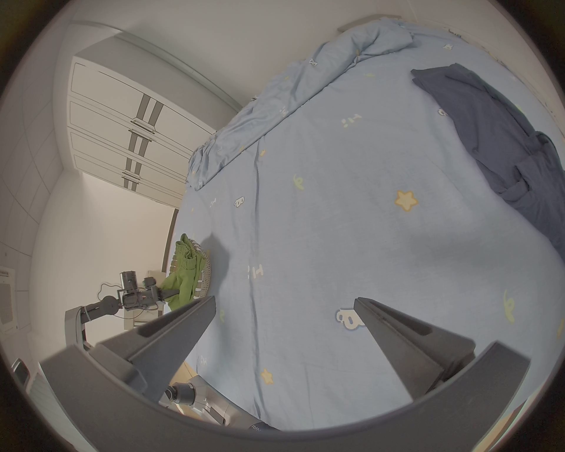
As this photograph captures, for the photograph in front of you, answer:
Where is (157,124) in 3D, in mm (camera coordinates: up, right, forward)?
(820, -1004, 872)

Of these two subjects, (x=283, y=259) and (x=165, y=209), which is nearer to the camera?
(x=283, y=259)

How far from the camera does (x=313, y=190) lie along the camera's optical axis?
12.50 inches

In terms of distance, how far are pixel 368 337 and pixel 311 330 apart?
0.096 metres

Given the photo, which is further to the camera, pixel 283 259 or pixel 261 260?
pixel 261 260

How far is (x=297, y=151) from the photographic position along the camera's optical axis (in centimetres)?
38.9

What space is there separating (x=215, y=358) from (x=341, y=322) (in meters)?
0.415

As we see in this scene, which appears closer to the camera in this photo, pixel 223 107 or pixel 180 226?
pixel 180 226

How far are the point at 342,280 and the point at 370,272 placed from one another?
0.047m

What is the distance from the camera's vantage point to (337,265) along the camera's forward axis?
24.1cm

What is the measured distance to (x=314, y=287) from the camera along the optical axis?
0.835ft

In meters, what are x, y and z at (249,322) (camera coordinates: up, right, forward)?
(-0.225, -0.075, 0.318)

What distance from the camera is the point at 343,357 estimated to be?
0.182 m

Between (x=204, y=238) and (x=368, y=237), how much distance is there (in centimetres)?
59.4

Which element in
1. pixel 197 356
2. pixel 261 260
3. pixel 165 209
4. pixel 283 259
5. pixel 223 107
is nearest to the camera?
pixel 283 259

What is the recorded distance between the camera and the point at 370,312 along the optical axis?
0.067 metres

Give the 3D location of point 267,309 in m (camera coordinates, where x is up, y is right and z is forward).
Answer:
(-0.178, -0.031, 0.301)

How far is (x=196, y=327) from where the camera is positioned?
0.220ft

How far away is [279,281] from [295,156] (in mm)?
313

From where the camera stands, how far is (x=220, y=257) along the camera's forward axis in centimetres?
46.9

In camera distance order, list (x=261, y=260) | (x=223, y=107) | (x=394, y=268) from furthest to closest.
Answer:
(x=223, y=107) → (x=261, y=260) → (x=394, y=268)

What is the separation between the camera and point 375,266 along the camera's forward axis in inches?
7.95

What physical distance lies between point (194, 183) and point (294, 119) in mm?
751
